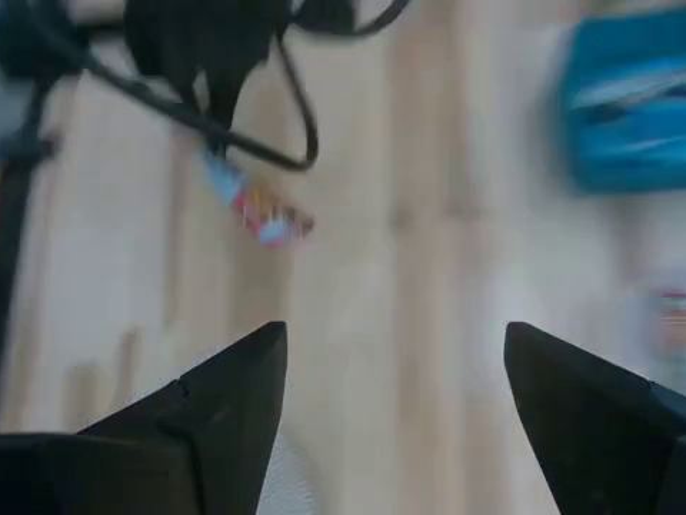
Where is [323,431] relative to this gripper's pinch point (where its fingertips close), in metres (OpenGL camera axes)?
(-0.028, -0.112, -0.240)

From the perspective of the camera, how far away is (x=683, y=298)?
0.350 metres

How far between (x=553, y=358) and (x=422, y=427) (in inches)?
11.12

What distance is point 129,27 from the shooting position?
0.240 metres

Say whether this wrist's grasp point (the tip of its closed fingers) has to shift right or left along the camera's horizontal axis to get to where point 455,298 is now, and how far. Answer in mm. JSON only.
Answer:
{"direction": "right", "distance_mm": 76}

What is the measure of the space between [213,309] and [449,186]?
0.722 feet

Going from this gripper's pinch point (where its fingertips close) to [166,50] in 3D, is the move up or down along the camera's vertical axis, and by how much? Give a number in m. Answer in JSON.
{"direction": "up", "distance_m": 0.124}

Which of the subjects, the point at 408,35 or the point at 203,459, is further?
the point at 408,35

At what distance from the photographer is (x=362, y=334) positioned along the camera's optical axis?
365 millimetres

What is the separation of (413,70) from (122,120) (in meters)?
0.272

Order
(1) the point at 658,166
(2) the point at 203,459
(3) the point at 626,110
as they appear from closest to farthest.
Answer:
(2) the point at 203,459, (1) the point at 658,166, (3) the point at 626,110

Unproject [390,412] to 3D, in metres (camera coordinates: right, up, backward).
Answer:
(0.036, -0.117, -0.348)

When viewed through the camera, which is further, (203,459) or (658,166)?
(658,166)

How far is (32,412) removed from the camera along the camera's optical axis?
37.1cm

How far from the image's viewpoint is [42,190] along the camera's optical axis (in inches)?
16.57

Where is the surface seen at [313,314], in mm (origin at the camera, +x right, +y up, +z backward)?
(-23, -45, -372)

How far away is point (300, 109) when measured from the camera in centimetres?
42.0

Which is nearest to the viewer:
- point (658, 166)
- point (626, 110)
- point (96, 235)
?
point (658, 166)

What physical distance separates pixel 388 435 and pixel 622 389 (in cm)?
29.6

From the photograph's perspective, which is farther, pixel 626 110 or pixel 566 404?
pixel 626 110

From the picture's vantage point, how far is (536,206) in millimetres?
378

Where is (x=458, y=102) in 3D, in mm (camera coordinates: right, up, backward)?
(102, 137, -408)

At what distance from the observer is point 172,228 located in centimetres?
40.1

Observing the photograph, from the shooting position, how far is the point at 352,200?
39.3cm

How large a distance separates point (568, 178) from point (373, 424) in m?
0.255

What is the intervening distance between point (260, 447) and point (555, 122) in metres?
0.398

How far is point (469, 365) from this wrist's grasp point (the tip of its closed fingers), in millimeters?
265
